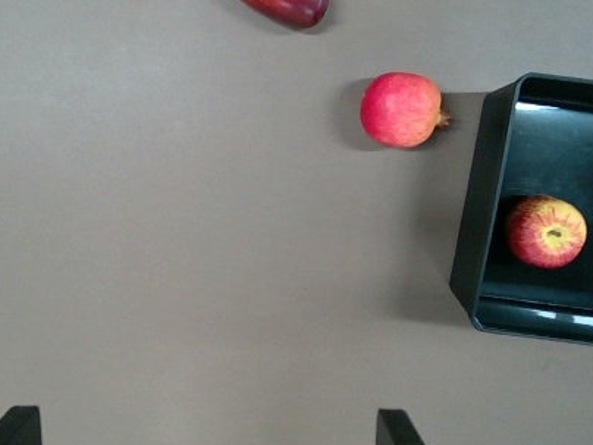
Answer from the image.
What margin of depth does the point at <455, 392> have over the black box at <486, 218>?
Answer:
around 11.7 cm
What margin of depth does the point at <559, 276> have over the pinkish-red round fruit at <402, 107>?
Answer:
around 10.5 cm
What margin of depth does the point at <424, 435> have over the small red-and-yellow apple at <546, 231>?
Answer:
around 10.4 cm
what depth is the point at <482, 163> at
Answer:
around 59.8 cm
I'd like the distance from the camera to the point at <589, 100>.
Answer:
around 61.3 cm
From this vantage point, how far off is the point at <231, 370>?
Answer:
around 66.6 cm
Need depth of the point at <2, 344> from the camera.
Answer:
around 65.0 cm
